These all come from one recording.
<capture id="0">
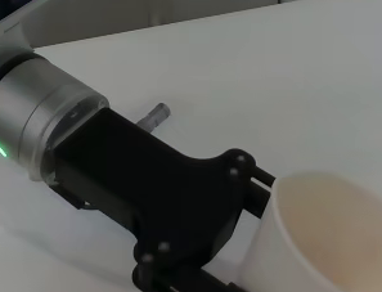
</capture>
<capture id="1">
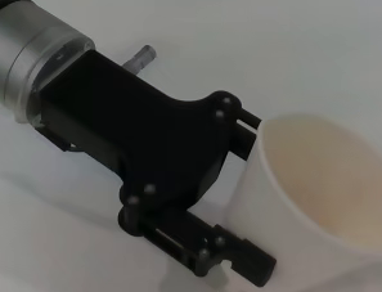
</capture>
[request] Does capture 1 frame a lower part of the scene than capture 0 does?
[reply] yes
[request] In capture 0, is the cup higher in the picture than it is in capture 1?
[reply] no
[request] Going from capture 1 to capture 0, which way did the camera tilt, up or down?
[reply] up
